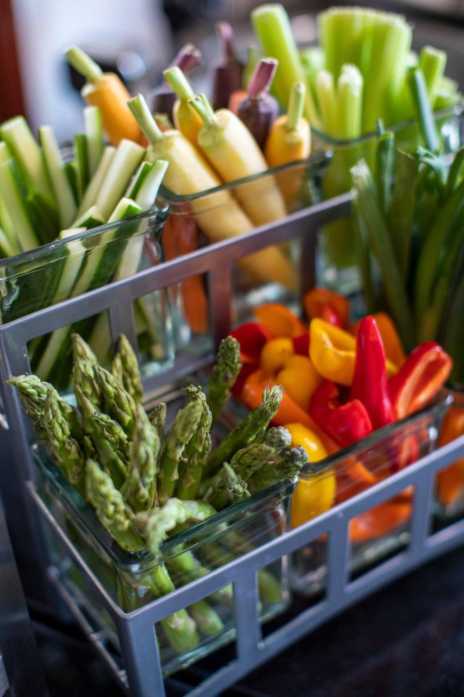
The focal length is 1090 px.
Work out how far the glass rectangular container at (171, 566) is from the camera's viewpoint. Answer in centimetres. Reply in plain English.
=> Its depth is about 56.4cm.
So how far away from us is the cucumber stick at (86, 282) in this picture, in centimetres? Reply in plain English.
=> That's 60.9cm.
So how far away from us is the yellow carrot at (209, 205) in this picture, in centimetres? Reply in plain English.
=> 65.1cm from the camera.
If I'm looking through this camera, how far away is the point at (9, 281), in centimetres? Reply in plain English.
=> About 57.8cm from the camera.
What's the camera depth reading for the sliced bell pepper at (370, 375), in centimetres? Reply in plain English.
=> Estimated at 61.5cm.
need distance the yellow carrot at (209, 205) to the asparagus spear at (195, 449)
Answer in centimetres. Reply in plain English.
=> approx 16.0cm
Work out how far the asparagus spear at (195, 449) is from the camera's viewpoint. Answer in centimetres. Reply in plain English.
=> Roughly 56.9cm.
